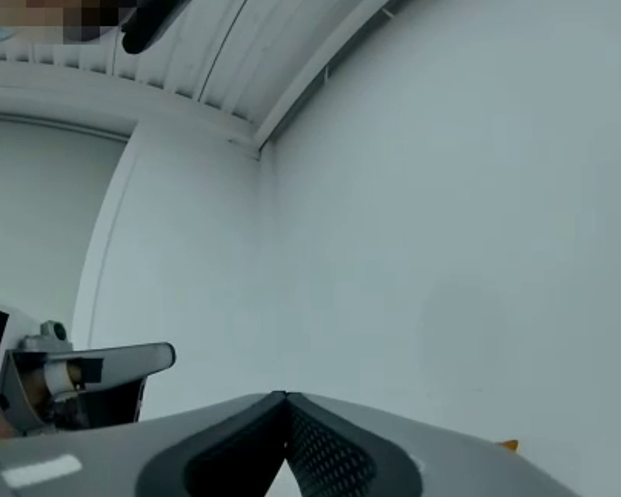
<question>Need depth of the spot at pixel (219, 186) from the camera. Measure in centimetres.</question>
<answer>~148 centimetres.</answer>
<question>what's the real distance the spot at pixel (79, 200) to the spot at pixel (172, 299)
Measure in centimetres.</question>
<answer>~89 centimetres.</answer>
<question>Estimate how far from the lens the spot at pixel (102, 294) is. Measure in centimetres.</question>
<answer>~86 centimetres.</answer>
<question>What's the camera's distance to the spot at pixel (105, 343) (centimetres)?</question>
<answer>~79 centimetres.</answer>
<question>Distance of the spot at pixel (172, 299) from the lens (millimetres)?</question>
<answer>~1056 millimetres.</answer>
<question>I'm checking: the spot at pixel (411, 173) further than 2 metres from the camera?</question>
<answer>No.</answer>
